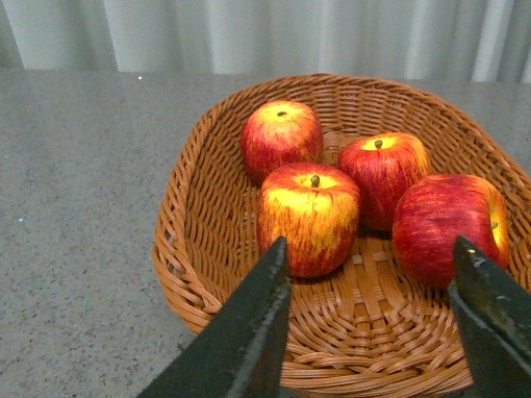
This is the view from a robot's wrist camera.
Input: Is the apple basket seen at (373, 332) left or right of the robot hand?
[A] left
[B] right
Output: [B]
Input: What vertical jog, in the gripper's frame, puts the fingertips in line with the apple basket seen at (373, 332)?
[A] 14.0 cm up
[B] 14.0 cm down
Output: [B]
